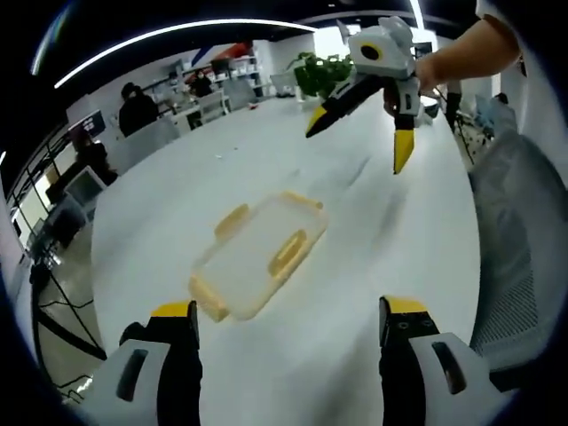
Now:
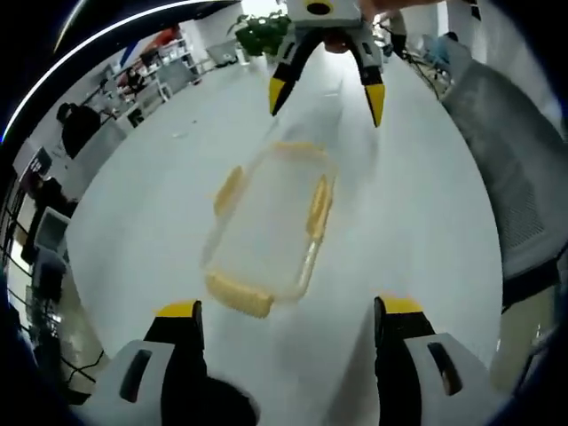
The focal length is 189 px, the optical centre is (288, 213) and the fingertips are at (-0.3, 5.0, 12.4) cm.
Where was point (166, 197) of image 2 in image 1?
[188, 208]
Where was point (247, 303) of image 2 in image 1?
[210, 306]
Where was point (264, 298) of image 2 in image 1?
[221, 308]
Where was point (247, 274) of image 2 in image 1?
[219, 288]
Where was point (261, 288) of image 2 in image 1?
[222, 300]
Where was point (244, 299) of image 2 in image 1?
[209, 303]
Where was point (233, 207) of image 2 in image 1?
[232, 235]
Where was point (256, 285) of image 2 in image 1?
[220, 296]
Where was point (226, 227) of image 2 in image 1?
[219, 250]
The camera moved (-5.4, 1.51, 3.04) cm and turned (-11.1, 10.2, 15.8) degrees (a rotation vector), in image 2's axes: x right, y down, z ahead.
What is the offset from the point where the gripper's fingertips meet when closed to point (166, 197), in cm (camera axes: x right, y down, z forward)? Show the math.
Same point in image 1: (188, 208)
Lens distortion: too large to triangulate
Depth by eye ≈ 24.6 cm
Right of the camera ≈ -18.9 cm
Down from the camera ≈ -2.5 cm
From the fingertips = (right, down, depth) − fingertips = (-18.9, -2.5, 24.6) − (-0.3, 5.0, 12.4) = (-18.6, -7.5, 12.2) cm
Between the fingers? no
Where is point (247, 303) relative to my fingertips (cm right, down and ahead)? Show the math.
Same point in image 1: (210, 306)
Lens distortion: too large to triangulate
Depth by eye ≈ 14.0 cm
Right of the camera ≈ -3.4 cm
Down from the camera ≈ 7.3 cm
From the fingertips = (right, down, depth) − fingertips = (-3.4, 7.3, 14.0) − (-0.3, 5.0, 12.4) = (-3.1, 2.3, 1.6) cm
Between the fingers? no
